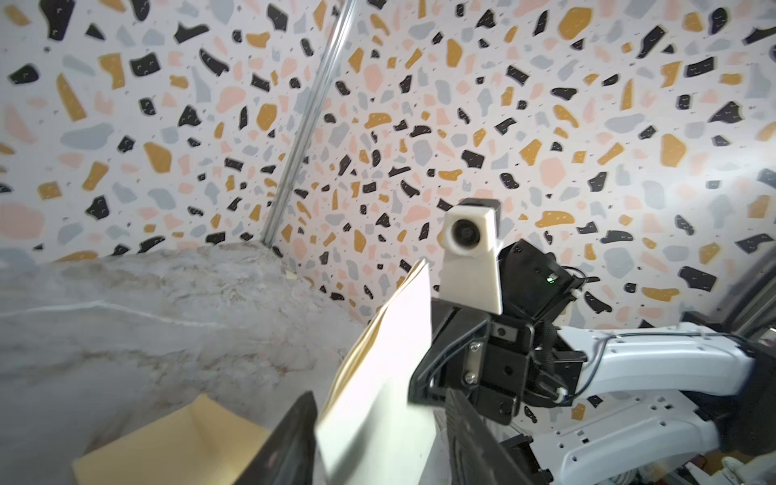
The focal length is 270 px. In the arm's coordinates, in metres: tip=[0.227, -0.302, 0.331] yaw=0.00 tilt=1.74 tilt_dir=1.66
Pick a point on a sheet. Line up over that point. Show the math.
Sheet: pixel (386, 360)
Going straight down, the gripper lands at: (365, 440)
Gap right in the picture ~ 0.000 m
Gap up in the picture ~ 0.021 m
Picture right, in the arm's axes = (cos(yaw), sin(yaw)) = (cos(0.00), sin(0.00)) = (1.000, 0.000)
Picture up, in the arm's axes = (-sin(yaw), cos(yaw)) = (0.000, 1.000)
Move = gap right * picture right + gap up * picture up = 0.000 * (1.000, 0.000) + 0.021 * (0.000, 1.000) = (0.000, 0.021) m
Goal = tip + move = (0.227, -0.302) + (0.000, 0.021) = (0.227, -0.281) m
Distance to move = sqrt(0.000**2 + 0.021**2) = 0.021 m
Already lined up (within 0.02 m)? 0.021 >= 0.02, so no
